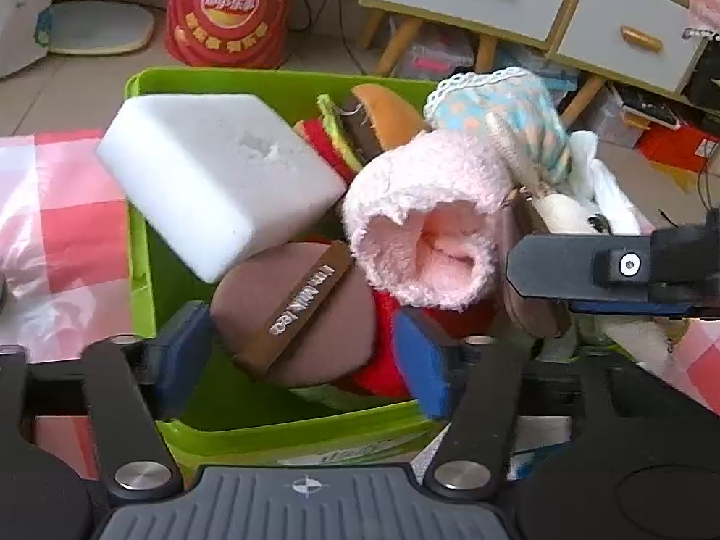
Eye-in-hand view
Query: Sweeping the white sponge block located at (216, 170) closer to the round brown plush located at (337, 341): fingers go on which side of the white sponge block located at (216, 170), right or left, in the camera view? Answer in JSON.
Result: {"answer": "left"}
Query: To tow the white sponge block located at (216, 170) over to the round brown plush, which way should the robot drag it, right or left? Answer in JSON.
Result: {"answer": "right"}
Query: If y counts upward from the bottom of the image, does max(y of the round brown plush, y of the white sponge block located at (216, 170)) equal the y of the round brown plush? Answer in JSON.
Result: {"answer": "no"}
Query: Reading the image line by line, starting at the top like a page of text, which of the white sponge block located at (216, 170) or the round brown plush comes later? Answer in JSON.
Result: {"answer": "the round brown plush"}
